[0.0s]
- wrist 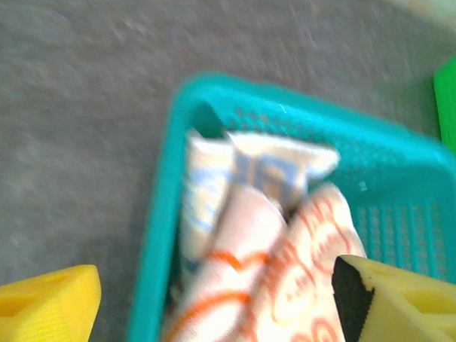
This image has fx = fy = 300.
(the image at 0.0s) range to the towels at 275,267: 20.4 cm.
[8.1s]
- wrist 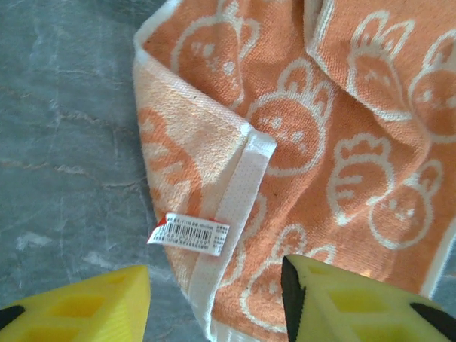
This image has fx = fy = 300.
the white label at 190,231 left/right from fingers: Left by 1.2 cm.
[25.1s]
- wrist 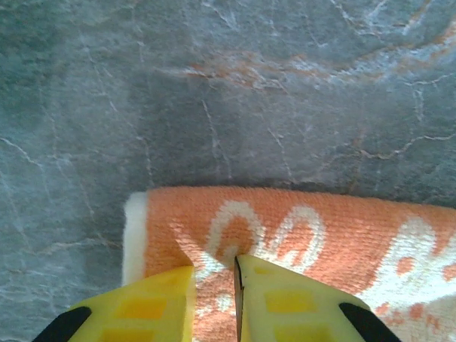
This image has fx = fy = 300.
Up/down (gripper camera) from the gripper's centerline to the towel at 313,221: Up.
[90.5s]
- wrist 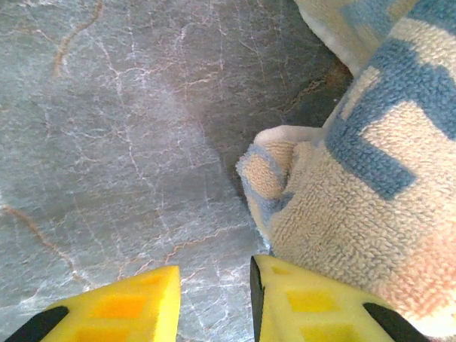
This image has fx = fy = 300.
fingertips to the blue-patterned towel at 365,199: Right by 4.3 cm, then up by 2.6 cm, then forward by 0.3 cm.
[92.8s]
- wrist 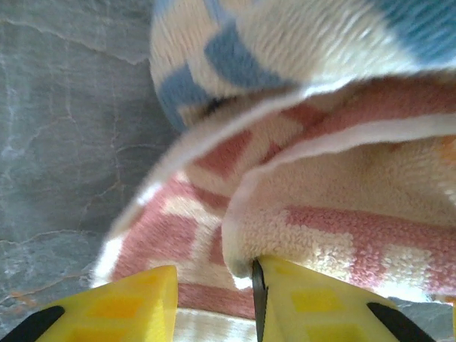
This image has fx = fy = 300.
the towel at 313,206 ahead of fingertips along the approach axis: 1.7 cm.
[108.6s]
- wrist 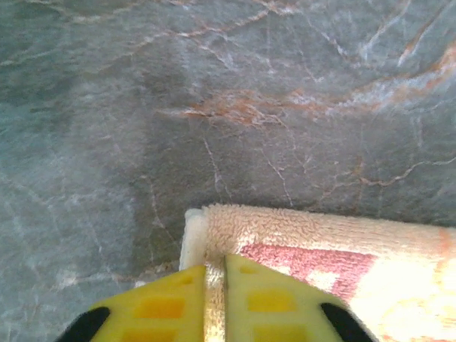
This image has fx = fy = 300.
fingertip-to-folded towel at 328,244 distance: 3.9 cm.
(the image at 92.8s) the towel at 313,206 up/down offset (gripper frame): Up by 1.3 cm.
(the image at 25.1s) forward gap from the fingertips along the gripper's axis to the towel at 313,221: 0.9 cm.
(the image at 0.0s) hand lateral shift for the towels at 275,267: Right by 4.2 cm.
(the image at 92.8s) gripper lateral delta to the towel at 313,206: Right by 3.4 cm.
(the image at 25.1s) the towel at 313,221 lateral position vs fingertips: Right by 3.2 cm.
